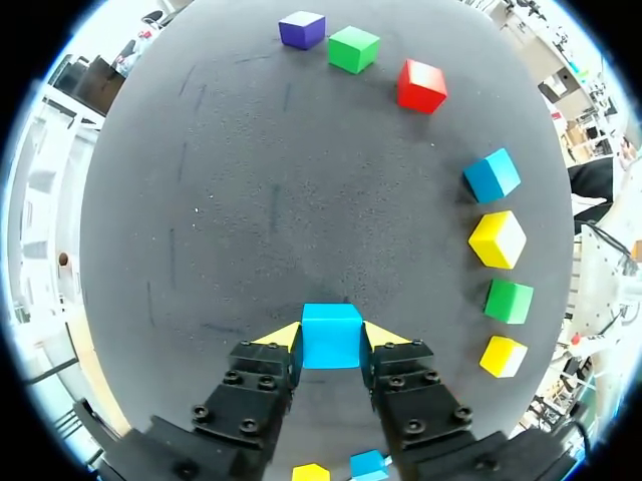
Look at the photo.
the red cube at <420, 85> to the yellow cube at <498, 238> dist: 11.5 cm.
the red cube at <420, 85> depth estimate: 10.4 cm.
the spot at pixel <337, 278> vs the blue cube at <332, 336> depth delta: 3.2 cm.
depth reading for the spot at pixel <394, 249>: 13.3 cm.
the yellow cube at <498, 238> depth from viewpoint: 10.5 cm.
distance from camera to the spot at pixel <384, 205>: 13.3 cm.
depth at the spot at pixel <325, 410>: 13.3 cm.
